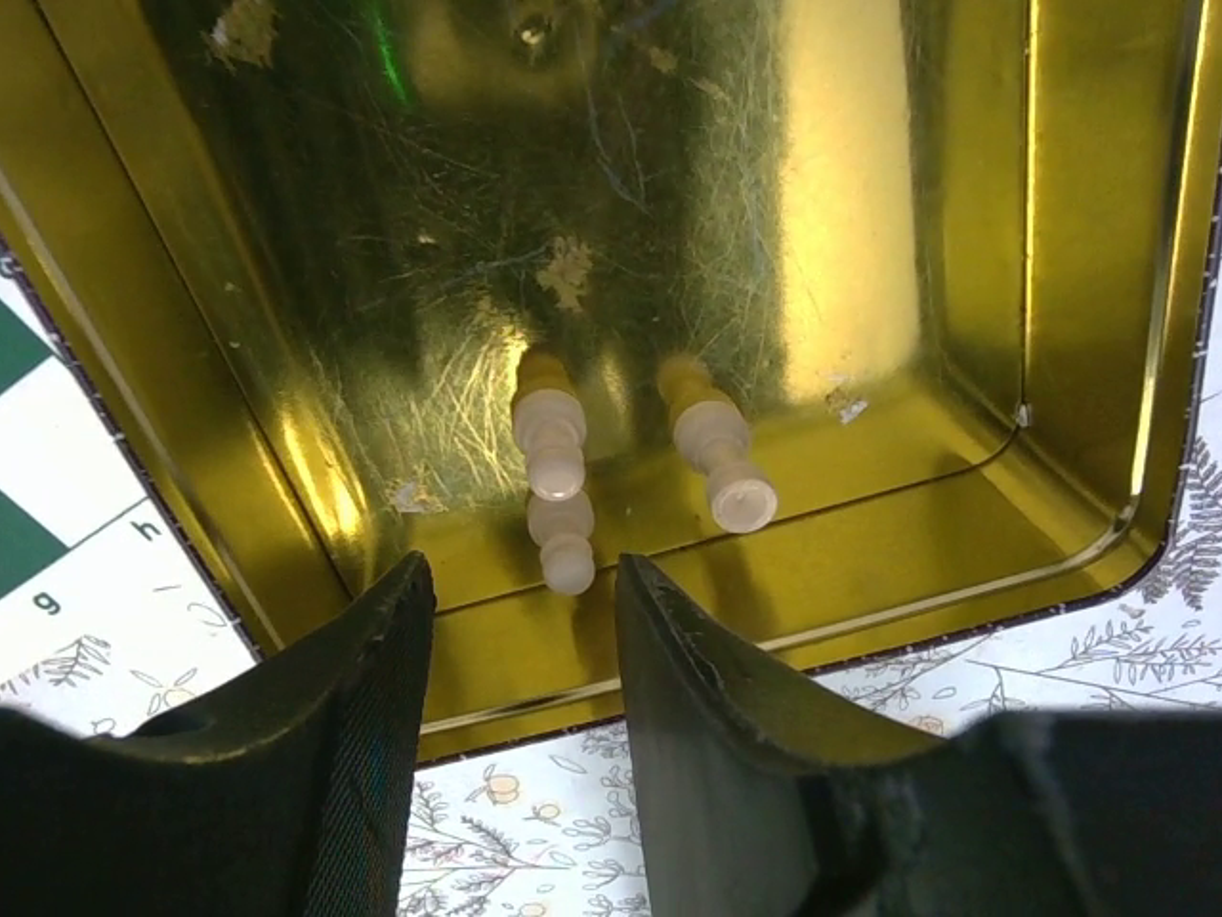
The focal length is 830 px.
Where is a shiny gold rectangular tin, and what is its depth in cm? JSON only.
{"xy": [863, 199], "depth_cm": 16.5}
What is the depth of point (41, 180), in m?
0.124
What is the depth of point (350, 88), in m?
0.150
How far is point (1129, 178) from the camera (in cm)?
13.5
